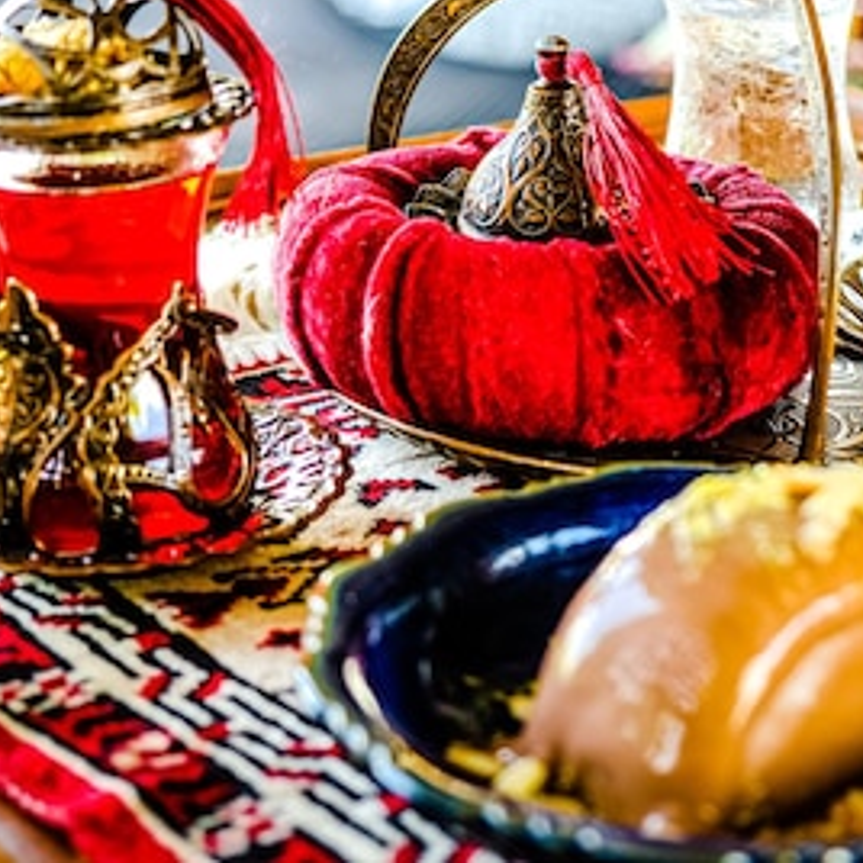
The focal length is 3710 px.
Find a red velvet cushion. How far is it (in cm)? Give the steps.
Pixel: (536, 313)
Edges: (278, 281), (813, 346)
Size in pixels = √((813 − 278)² + (346 − 281)²) = 539 px
True size ≈ 11.7 cm
Depth = focal length × true size / size in pixels = 3710 × 11.7 / 539 = 80.5 cm
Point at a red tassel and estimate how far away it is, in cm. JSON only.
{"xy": [236, 43], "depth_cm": 80.5}
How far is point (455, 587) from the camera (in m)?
0.711
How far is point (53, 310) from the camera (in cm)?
79.8
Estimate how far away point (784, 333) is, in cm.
82.3
